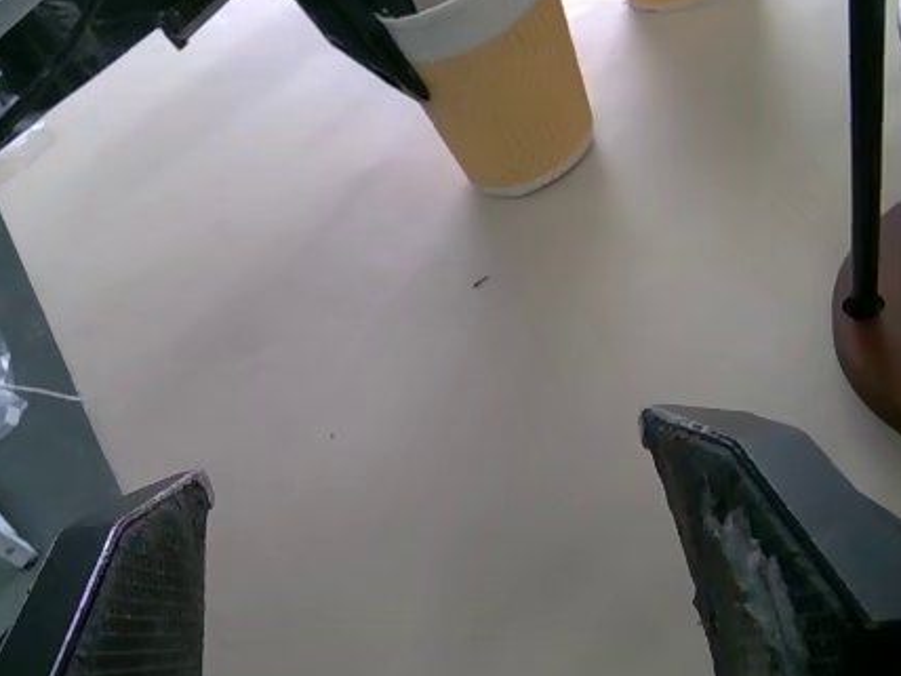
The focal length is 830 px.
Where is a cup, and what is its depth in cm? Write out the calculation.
Pixel: (489, 47)
Endpoints: (421, 74), (569, 32)
Apparent span = √((569 − 421)² + (74 − 32)²) = 154 px
Real span ≈ 5.8 cm
Depth = focal length × real span / apparent span = 830 × 5.8 / 154 = 31.3 cm
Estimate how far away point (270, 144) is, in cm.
46.2
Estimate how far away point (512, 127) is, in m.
0.321
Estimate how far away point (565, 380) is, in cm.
27.3
